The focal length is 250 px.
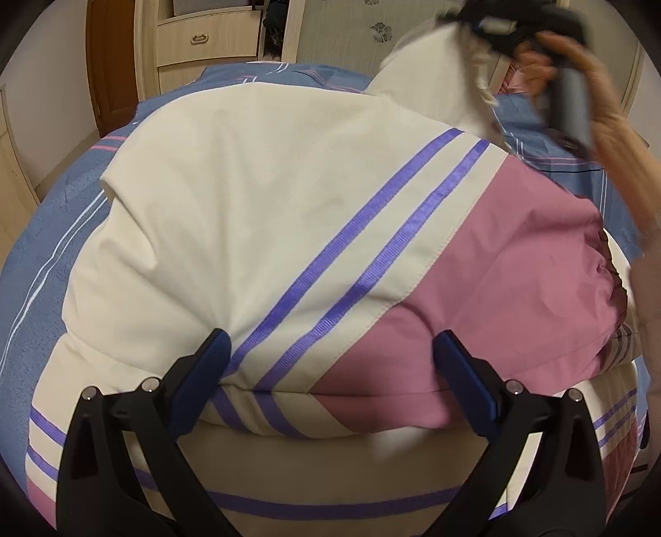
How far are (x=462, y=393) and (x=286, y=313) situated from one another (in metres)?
0.08

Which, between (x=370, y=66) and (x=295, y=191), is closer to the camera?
(x=295, y=191)

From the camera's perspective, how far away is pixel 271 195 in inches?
4.48

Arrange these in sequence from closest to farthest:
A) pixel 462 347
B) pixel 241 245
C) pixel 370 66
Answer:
1. pixel 462 347
2. pixel 241 245
3. pixel 370 66

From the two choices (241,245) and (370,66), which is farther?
(370,66)

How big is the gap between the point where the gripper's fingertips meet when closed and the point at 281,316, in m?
0.04

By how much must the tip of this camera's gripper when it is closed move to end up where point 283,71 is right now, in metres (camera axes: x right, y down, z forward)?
(-0.101, -0.445, 0.292)

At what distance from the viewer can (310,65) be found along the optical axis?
49.2 cm

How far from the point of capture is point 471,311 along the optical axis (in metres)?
0.11

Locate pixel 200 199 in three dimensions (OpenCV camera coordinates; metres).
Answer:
(-0.063, -0.031, 0.109)

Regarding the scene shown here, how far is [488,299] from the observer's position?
0.11m

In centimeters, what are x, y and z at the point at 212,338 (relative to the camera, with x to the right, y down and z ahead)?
(-4.9, 3.0, 9.3)

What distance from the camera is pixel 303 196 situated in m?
0.11

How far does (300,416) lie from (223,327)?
5.2 cm

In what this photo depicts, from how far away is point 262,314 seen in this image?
0.10m

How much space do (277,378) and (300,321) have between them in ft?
0.09

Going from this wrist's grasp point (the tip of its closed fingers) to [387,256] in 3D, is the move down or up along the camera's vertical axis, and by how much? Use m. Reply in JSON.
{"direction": "up", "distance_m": 0.038}

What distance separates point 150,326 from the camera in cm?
9.0

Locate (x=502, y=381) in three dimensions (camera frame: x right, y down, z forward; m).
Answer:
(0.059, 0.040, 0.065)

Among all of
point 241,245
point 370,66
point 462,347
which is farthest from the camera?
point 370,66

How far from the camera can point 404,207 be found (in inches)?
4.31

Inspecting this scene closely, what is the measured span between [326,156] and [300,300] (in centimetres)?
7.1

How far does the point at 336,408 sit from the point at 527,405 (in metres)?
0.07

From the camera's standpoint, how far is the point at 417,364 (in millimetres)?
98

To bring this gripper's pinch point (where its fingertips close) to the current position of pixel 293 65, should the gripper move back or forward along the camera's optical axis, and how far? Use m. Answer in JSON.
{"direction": "forward", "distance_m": 0.359}

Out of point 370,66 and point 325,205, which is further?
point 370,66

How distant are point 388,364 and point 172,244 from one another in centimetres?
10.7
